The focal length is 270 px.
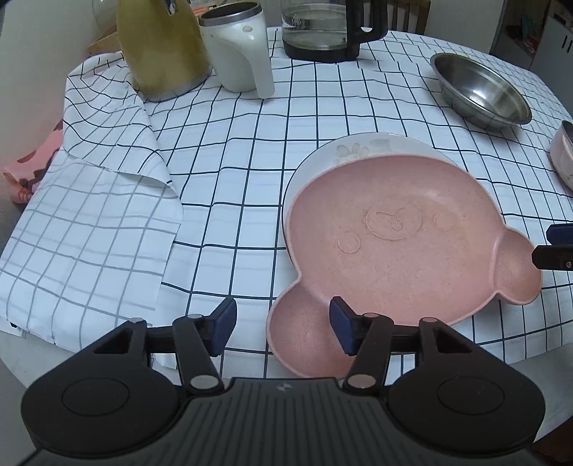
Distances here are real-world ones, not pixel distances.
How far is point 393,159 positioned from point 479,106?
0.616 ft

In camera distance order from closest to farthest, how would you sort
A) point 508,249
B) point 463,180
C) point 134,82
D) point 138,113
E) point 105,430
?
1. point 105,430
2. point 508,249
3. point 463,180
4. point 138,113
5. point 134,82

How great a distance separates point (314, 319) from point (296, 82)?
350mm

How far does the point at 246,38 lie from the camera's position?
0.259 metres

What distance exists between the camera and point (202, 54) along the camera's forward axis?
13.90 inches

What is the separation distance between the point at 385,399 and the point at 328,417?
0.016 m

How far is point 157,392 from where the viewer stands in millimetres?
51

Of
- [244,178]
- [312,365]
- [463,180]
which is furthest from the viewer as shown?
[244,178]

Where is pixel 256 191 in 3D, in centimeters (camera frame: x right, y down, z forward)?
(-2.9, -5.0, 27.8)

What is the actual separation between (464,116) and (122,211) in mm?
476

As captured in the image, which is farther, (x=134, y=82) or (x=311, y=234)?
(x=134, y=82)

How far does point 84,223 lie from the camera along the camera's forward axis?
25.2 centimetres

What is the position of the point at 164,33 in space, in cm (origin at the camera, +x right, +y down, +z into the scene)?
(-17.5, -30.2, 28.0)

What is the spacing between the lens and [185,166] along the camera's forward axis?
0.308 meters

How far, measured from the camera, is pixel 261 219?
263 millimetres

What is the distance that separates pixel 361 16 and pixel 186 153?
0.340 meters

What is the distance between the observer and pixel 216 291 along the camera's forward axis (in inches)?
9.25

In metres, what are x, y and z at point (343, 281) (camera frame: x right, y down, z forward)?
(0.046, 0.032, 0.199)

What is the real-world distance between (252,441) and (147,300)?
20.8cm

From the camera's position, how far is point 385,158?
228 mm

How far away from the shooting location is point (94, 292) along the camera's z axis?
20.9cm

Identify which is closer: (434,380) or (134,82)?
(434,380)

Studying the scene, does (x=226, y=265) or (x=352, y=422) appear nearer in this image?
(x=352, y=422)
